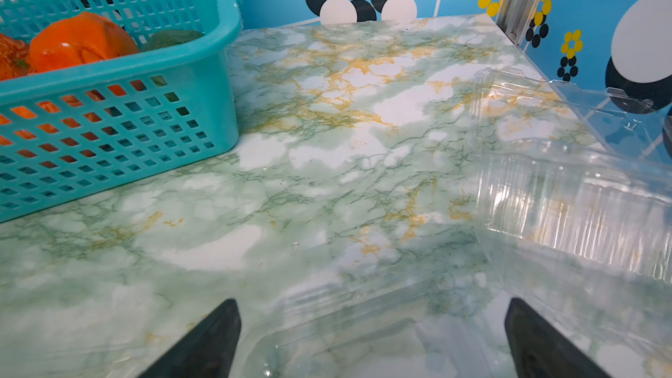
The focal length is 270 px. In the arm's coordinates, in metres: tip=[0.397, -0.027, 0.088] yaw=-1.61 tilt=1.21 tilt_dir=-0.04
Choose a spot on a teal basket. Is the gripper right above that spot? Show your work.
Teal basket: pixel (64, 134)
Spot straight below the gripper: (363, 357)
Offset right in the image ≈ -0.186 m
Offset up in the image ≈ 0.093 m
Image right, in the arm's axes = (cos(yaw), sin(yaw)) = (cos(-1.61), sin(-1.61)) = (-0.039, -0.999)
Image up, in the arm's axes = (-sin(yaw), cos(yaw)) = (0.999, -0.039)
Move = offset right * image right + offset up * image up = -0.186 * (-0.039, -0.999) + 0.093 * (0.999, -0.039) = (0.100, 0.182) m
New position = tip + move = (0.397, -0.027) + (0.100, 0.182) = (0.497, 0.155) m
Length of the move = sqrt(0.100^2 + 0.182^2) = 0.208 m
Lined up (within 0.02 m)? 0.208 >= 0.02, so no
